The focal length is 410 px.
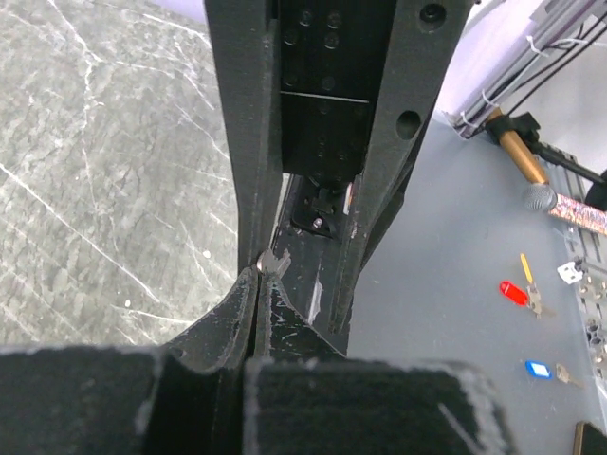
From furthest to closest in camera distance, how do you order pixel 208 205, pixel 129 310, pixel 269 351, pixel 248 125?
pixel 208 205
pixel 129 310
pixel 248 125
pixel 269 351

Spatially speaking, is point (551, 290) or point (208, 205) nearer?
point (208, 205)

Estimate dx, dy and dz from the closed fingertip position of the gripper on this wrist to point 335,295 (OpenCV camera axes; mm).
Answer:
(27, 8, 10)

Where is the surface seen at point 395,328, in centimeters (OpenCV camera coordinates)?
(11.6, 12.9, 52.7)

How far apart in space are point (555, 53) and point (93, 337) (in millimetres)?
769

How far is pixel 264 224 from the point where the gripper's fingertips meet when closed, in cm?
2.2

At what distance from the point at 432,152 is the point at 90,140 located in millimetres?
551

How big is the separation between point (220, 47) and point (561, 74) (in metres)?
0.956

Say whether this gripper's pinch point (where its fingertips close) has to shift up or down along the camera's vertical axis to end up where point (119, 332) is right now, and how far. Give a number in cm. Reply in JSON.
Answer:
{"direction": "down", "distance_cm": 9.0}

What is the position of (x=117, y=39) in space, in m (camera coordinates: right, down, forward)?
(-0.289, -0.292, 0.615)

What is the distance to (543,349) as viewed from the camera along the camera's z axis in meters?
0.602

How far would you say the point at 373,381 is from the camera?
0.034 m

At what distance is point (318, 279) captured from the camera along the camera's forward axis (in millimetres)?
520

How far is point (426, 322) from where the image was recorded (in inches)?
21.65

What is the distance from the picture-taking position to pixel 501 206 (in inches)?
28.82

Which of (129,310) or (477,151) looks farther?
(477,151)

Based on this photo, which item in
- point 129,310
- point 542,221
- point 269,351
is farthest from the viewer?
point 542,221

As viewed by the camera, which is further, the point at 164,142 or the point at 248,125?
the point at 164,142

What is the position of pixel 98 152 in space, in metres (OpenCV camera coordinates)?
(-0.261, -0.096, 0.504)

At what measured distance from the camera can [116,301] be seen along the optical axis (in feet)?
1.387

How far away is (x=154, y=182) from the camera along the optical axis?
511 millimetres

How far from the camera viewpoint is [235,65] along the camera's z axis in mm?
138

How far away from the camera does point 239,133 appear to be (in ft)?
0.479

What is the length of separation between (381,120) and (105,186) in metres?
0.438

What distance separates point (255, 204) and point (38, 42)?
601mm

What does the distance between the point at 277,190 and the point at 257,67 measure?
2.13 inches

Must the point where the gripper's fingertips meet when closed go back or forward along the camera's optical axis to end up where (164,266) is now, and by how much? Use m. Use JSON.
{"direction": "forward", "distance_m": 0.312}
